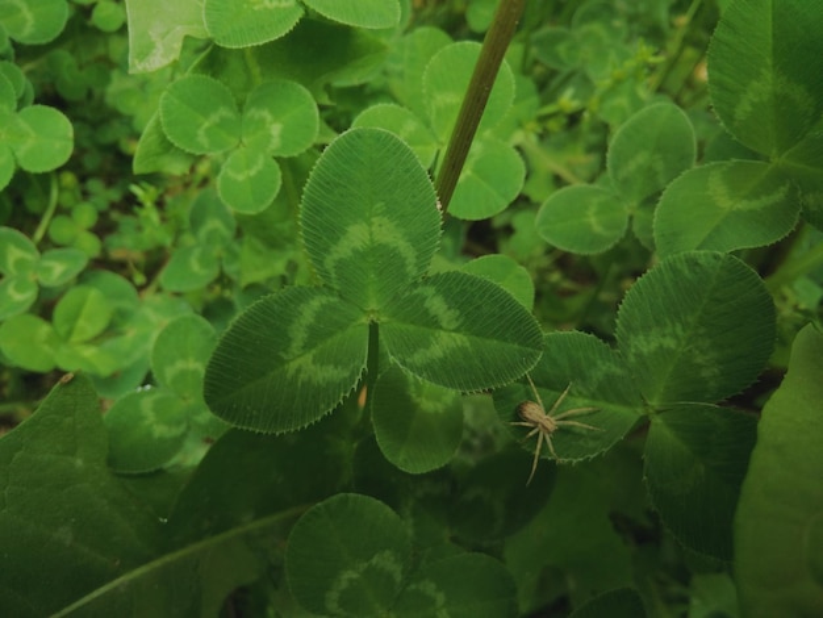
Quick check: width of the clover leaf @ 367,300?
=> Roughly 1.5 inches.
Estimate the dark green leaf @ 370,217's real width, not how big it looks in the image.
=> I'd estimate 0.7 inches.
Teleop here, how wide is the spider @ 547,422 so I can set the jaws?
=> Probably around 0.5 inches.
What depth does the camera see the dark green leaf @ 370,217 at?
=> 5.9 inches, roughly.
